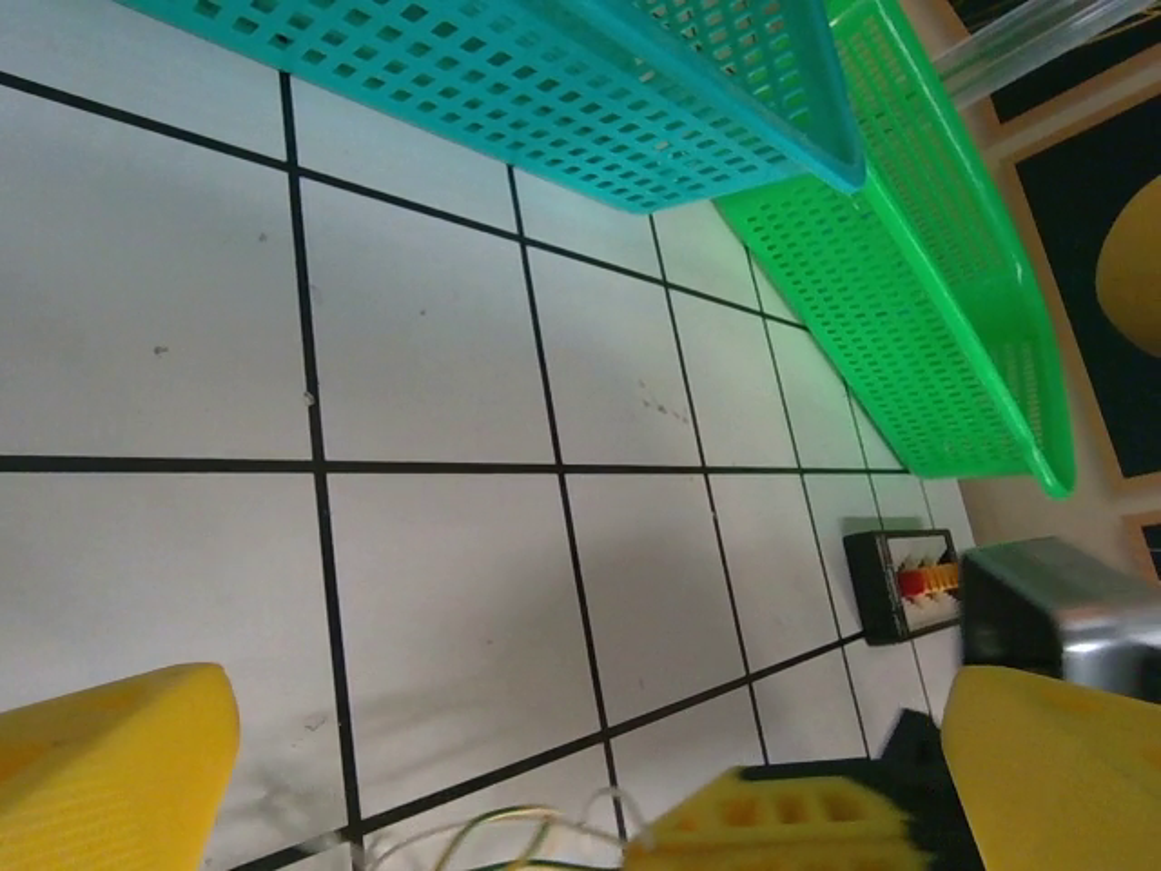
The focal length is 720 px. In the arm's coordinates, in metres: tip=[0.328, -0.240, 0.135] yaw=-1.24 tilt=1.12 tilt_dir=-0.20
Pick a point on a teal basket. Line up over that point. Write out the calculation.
Teal basket: pixel (646, 104)
Going straight down, the gripper lands at: (217, 729)
Error right in the picture ≈ 0.075 m
Error up in the picture ≈ 0.207 m
Picture right, in the arm's axes = (cos(yaw), sin(yaw)) = (cos(-1.24), sin(-1.24)) = (0.325, -0.946)
Picture up, in the arm's axes = (-sin(yaw), cos(yaw)) = (0.946, 0.325)
Move = error right × picture right + error up × picture up = 0.075 × (0.325, -0.946) + 0.207 × (0.946, 0.325) = (0.220, -0.004) m
New position = tip + move = (0.328, -0.240) + (0.220, -0.004) = (0.548, -0.244) m
Distance to move = √(0.220² + (-0.004)²) = 0.220 m
Lined up before the move (within 0.02 m)? 0.220 ≥ 0.02, so no
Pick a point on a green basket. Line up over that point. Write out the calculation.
Green basket: pixel (904, 273)
Going straight down, the gripper lands at: (217, 729)
Error right in the picture ≈ 0.291 m
Error up in the picture ≈ 0.244 m
Picture right, in the arm's axes = (cos(yaw), sin(yaw)) = (cos(-1.24), sin(-1.24)) = (0.325, -0.946)
Picture up, in the arm's axes = (-sin(yaw), cos(yaw)) = (0.946, 0.325)
Move = error right × picture right + error up × picture up = 0.291 × (0.325, -0.946) + 0.244 × (0.946, 0.325) = (0.325, -0.196) m
New position = tip + move = (0.328, -0.240) + (0.325, -0.196) = (0.653, -0.436) m
Distance to move = √(0.325² + (-0.196)²) = 0.380 m
Lined up before the move (within 0.02 m)? 0.380 ≥ 0.02, so no
